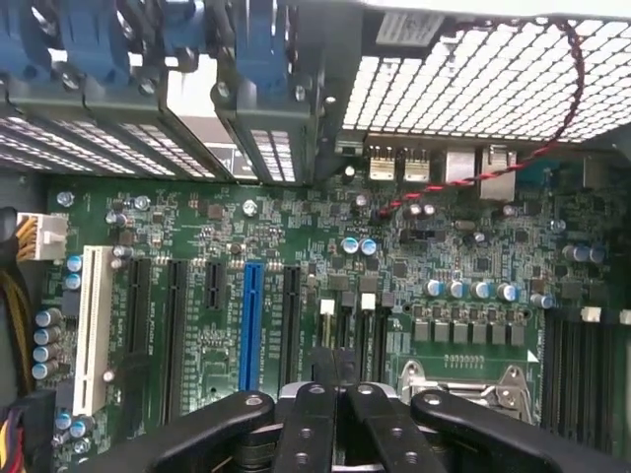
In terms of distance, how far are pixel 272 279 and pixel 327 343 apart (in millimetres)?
45

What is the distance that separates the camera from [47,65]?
9.9 cm

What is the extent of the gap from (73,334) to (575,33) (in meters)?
0.24

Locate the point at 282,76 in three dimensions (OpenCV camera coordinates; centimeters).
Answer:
(-0.8, -4.2, 9.8)

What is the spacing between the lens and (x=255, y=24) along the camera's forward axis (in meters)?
0.09

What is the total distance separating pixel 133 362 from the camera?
0.18 meters

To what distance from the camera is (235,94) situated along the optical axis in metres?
0.10

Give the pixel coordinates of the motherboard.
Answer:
(296, 296)

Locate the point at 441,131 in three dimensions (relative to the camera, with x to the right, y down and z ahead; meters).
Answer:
(0.056, -0.049, 0.171)

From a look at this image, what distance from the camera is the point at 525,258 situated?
21.3 centimetres

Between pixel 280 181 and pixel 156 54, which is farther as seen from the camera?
pixel 280 181

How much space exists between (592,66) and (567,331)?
0.15m

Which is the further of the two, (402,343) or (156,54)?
(402,343)

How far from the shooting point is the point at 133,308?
0.659 ft

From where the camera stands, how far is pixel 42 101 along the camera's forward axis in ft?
0.34

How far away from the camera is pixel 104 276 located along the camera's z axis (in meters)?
0.20

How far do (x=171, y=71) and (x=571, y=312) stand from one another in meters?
0.21
